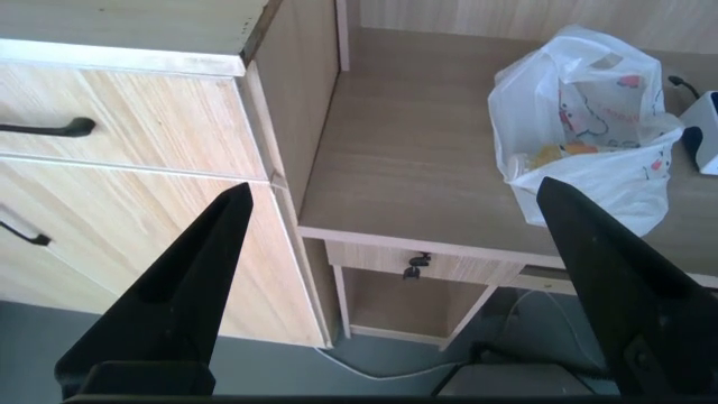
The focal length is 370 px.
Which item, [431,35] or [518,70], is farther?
[431,35]

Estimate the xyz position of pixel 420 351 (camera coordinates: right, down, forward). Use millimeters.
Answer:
(178, 391, 1047)

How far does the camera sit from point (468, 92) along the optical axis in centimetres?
62.7

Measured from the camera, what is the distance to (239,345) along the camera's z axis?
3.492 ft

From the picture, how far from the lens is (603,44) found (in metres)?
0.51

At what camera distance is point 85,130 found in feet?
1.12

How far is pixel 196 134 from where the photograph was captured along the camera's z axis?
1.110ft

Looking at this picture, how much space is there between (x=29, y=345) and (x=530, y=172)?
4.578 feet

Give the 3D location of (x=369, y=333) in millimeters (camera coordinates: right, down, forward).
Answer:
(38, 343, 1054)

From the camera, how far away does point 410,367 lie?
1024 millimetres

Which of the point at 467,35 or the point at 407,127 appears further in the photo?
the point at 467,35

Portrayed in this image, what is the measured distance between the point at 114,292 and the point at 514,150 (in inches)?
32.11

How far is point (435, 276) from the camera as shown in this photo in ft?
1.94

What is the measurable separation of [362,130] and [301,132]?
0.495 feet

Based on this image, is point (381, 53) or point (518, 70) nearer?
point (518, 70)

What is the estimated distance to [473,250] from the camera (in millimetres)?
470

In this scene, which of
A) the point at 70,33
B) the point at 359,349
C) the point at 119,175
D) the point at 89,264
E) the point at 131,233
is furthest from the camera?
the point at 359,349

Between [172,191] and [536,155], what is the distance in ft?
1.47

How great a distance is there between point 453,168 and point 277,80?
28.9 cm

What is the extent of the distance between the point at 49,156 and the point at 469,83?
1.946 feet

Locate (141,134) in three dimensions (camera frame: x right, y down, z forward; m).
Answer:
(-0.198, -0.071, 0.349)

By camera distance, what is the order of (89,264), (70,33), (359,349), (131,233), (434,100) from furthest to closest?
(359,349) → (89,264) → (434,100) → (131,233) → (70,33)

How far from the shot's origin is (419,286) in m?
1.04
